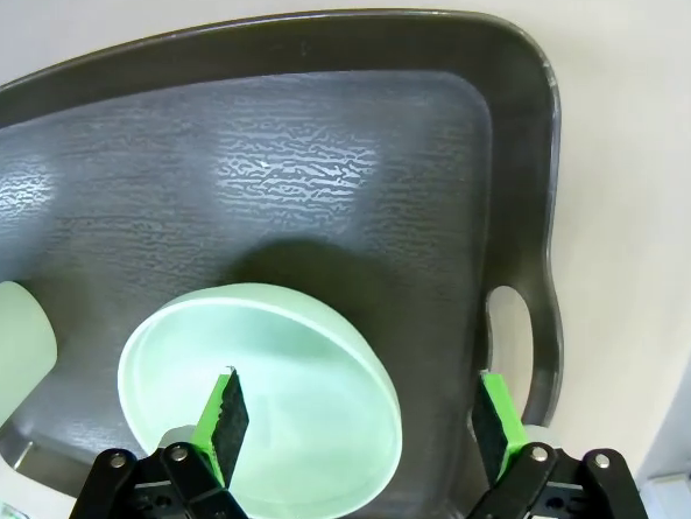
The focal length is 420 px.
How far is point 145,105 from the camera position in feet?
0.54

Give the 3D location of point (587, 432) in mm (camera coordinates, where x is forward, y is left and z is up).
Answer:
(198, -137, -97)

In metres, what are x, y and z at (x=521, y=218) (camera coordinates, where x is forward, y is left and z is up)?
(0.148, -0.065, 0.015)

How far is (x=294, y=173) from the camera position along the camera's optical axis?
166 mm

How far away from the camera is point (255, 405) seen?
17.2 cm

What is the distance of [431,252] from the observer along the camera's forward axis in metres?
0.17

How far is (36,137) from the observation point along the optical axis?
0.560 feet

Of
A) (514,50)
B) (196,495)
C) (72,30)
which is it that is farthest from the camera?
(72,30)

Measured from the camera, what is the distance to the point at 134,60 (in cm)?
13.9

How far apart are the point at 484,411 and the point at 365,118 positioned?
113 millimetres

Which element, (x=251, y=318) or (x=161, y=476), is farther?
(x=251, y=318)

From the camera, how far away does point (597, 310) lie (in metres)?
0.17

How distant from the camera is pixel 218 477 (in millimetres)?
96

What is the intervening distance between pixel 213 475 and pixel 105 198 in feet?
0.48

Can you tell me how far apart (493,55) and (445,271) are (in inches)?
3.49

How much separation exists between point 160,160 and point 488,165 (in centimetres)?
13.8

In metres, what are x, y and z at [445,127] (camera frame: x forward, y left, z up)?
(0.155, -0.038, 0.051)

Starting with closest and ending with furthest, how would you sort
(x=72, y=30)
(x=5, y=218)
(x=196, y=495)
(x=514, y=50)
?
(x=196, y=495), (x=514, y=50), (x=72, y=30), (x=5, y=218)

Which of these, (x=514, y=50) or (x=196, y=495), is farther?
(x=514, y=50)

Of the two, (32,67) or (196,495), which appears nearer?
(196,495)

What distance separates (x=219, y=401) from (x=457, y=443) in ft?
0.47

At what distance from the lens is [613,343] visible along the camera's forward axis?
0.586 feet

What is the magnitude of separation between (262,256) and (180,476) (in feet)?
0.36
